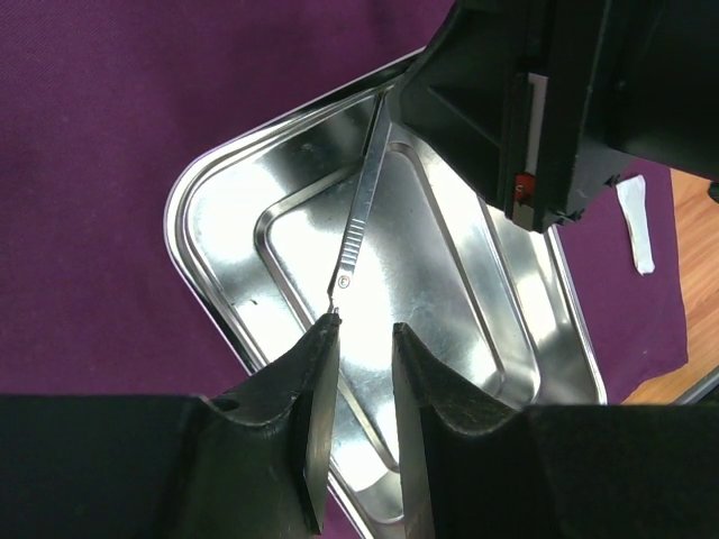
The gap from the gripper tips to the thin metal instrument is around 11 centimetres.
